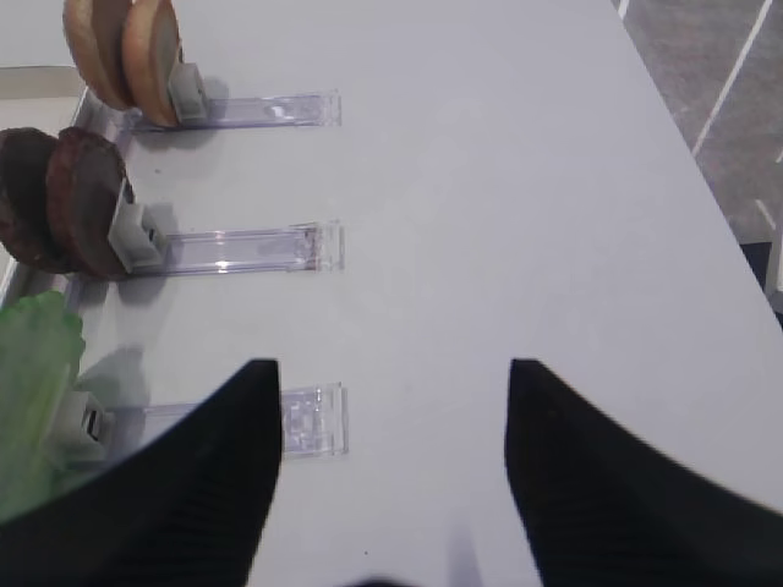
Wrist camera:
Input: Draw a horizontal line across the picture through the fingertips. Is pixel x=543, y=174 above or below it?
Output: above
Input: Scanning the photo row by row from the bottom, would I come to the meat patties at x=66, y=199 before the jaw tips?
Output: no
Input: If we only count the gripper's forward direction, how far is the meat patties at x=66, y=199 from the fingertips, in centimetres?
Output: 21.0
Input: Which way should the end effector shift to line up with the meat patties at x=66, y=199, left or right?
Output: left
